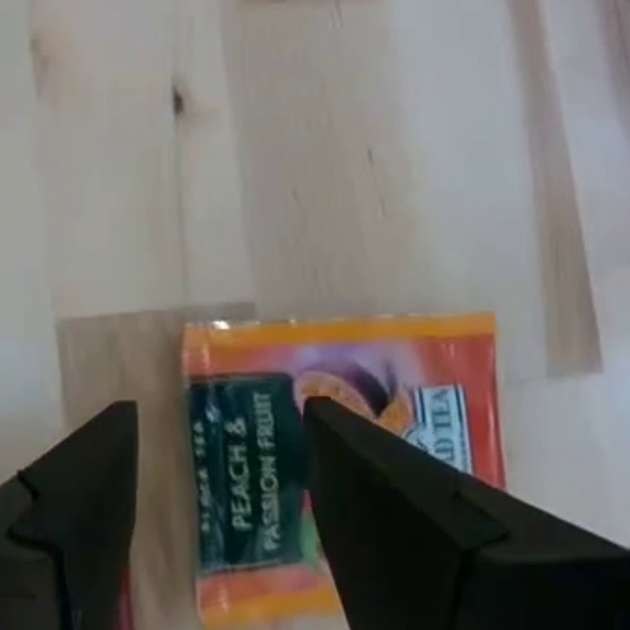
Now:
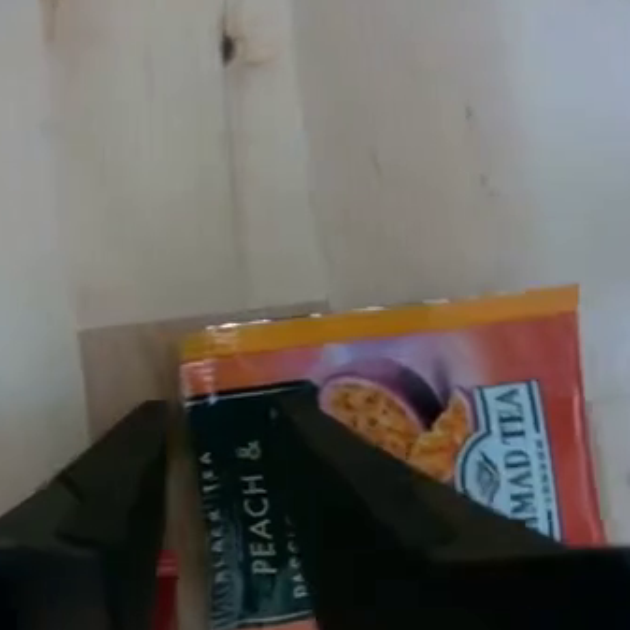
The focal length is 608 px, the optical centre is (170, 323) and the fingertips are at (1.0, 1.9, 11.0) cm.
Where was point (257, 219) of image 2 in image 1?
[199, 241]
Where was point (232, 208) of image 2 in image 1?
[180, 233]
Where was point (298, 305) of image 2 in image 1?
[231, 305]
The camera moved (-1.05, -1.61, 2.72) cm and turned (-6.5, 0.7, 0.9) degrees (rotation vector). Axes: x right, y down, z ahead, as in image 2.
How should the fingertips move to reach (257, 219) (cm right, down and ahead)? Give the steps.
Match in image 1: (199, 241)
Lens distortion: small
Without the rotation = (199, 241) rotated by (6.5, -0.7, -0.9) degrees = (190, 169)
Shift in x = 190 - 257 = -67 px
Pixels from centre = 190 - 170 = 20 px
Depth = (focal length · move right - pixels from centre · move ahead) / shift = (608 · (-1.05) - 20 · 2.72) / (-67) = (-638.4 - 54.4) / (-67) = -692.8 / (-67) = 10.3 cm
Right of the camera = (x - centre x) · depth / focal length = (257 - 170) · 10.3 / 608 = 1.5 cm
Down from the camera = (y - centre y) · depth / focal length = (219 - 323) · 10.3 / 608 = -1.8 cm
Offset = (right, down, depth) - fingertips = (1.5, -1.8, 10.3) - (1.0, 1.9, 11.0) = (0.5, -3.7, -0.7) cm
Between the fingers? no
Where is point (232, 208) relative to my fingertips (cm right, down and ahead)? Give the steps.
Match in image 1: (180, 233)
Lens distortion: small
Without the rotation = (180, 233) rotated by (6.5, -0.7, -0.9) degrees = (171, 161)
Shift in x = 171 - 232 = -61 px
Pixels from centre = 171 - 170 = 1 px
Depth = (focal length · move right - pixels from centre · move ahead) / shift = (608 · (-1.05) - 1 · 2.72) / (-61) = (-638.4 - 2.72) / (-61) = -641.12 / (-61) = 10.5 cm
Right of the camera = (x - centre x) · depth / focal length = (232 - 170) · 10.5 / 608 = 1.1 cm
Down from the camera = (y - centre y) · depth / focal length = (208 - 323) · 10.5 / 608 = -2.0 cm
Offset = (right, down, depth) - fingertips = (1.1, -2.0, 10.5) - (1.0, 1.9, 11.0) = (0.1, -3.9, -0.5) cm
Between the fingers? no
